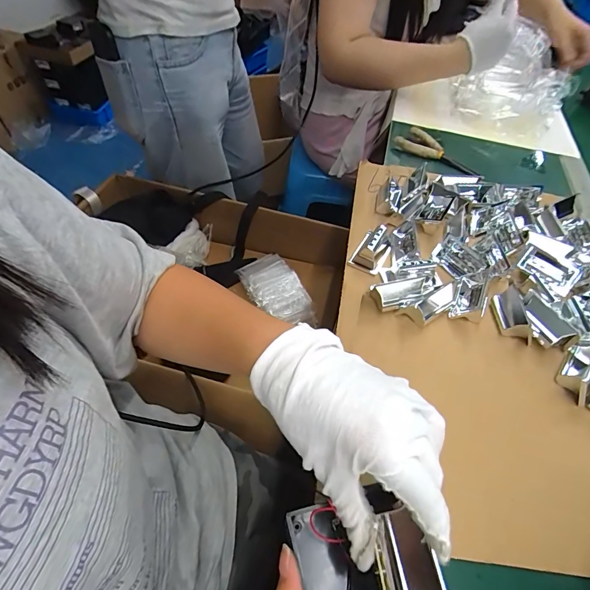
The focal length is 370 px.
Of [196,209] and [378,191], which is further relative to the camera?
[196,209]

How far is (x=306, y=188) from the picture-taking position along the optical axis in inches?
42.52

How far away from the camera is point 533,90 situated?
2.102 ft

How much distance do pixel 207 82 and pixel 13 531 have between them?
28.90 inches

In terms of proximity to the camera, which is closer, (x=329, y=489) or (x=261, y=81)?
(x=329, y=489)

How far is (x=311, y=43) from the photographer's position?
82.1cm

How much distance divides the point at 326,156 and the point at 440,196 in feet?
1.790

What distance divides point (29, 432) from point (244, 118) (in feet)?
2.921

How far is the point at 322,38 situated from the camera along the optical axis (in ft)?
2.472

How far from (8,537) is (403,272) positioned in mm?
365

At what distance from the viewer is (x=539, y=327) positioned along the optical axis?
0.359 m

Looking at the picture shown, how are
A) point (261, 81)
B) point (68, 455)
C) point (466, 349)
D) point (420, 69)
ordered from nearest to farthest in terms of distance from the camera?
point (68, 455)
point (466, 349)
point (420, 69)
point (261, 81)

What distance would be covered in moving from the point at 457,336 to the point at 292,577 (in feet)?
0.868

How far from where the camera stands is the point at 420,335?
37.0cm

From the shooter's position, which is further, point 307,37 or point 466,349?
point 307,37

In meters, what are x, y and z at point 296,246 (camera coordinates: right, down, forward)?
(0.006, -0.106, 0.838)

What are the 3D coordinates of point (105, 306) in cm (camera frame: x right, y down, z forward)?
(-14.0, 1.0, 28.8)

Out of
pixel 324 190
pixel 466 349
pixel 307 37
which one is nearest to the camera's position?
pixel 466 349

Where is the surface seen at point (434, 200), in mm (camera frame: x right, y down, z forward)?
(188, -126, 486)

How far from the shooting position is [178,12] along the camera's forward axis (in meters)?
0.625

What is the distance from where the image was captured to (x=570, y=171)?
620mm

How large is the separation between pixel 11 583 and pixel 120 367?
0.178 m

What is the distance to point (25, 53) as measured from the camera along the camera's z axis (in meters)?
1.885
